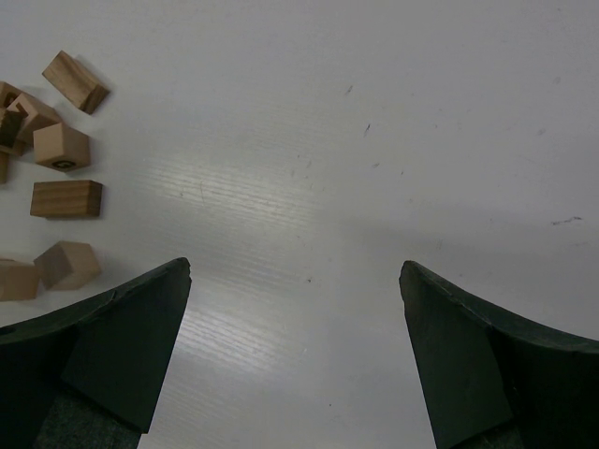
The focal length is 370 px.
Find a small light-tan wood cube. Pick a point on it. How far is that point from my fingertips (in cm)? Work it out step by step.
Where the fingertips would meet: at (293, 268), depth ≈ 14.9 cm
Small light-tan wood cube: at (69, 264), depth ≈ 28.5 cm
Ahead = object depth − fingertip depth = 28.5 − 14.9 = 13.6 cm
Right of the fingertips ≈ -18.0 cm
Down from the fingertips ≈ 1.4 cm
Distance = √(ahead² + right² + down²) = √(13.6² + (-18.0)² + 1.4²) = 22.6 cm
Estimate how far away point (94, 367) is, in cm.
8.5
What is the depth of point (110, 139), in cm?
32.7
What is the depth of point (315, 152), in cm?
28.5
